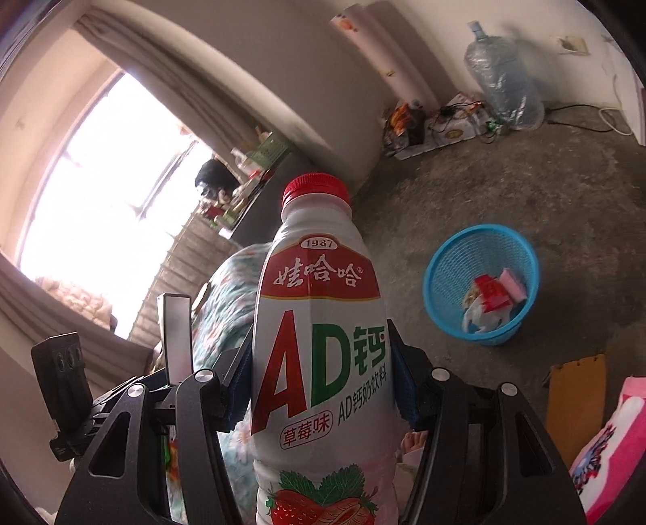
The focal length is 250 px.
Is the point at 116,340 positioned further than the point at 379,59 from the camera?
Yes

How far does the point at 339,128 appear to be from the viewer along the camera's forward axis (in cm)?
120.4

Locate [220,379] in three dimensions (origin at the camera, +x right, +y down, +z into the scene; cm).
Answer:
(-3.6, 4.0, 7.8)

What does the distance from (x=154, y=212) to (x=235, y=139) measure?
134.0 centimetres

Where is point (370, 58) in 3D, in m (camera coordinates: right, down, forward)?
(0.245, -1.019, 0.885)

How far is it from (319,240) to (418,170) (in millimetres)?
1142

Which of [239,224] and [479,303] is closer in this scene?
[479,303]

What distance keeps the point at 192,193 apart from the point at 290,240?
2.508 metres

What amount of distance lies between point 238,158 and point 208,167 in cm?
47.2

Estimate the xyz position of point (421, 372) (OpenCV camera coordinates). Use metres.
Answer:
(0.036, 0.038, 0.078)

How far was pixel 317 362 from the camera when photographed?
0.261 ft

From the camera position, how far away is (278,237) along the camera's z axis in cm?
11.5

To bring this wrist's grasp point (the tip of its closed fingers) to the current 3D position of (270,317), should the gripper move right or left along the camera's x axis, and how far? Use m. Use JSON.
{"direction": "left", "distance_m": 0.020}

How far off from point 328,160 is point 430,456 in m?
1.449

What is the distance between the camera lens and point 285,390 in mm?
77

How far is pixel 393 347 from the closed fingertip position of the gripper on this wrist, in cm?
4.4

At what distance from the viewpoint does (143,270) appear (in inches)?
81.63

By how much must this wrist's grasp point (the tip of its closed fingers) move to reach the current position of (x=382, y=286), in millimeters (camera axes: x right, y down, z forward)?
(221, 35, 743)

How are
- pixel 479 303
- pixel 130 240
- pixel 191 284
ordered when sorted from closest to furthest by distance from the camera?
pixel 479 303 → pixel 130 240 → pixel 191 284

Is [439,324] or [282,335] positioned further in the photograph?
[439,324]

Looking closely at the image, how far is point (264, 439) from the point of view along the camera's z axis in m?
0.072

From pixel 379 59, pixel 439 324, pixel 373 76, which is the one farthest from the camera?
pixel 373 76

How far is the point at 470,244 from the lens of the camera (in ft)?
1.640

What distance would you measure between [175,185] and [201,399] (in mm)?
2565

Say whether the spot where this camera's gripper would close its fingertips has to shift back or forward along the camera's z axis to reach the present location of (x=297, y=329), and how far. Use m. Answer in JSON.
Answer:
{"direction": "back", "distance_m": 0.043}

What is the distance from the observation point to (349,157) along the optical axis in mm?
1280

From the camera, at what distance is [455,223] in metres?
0.765
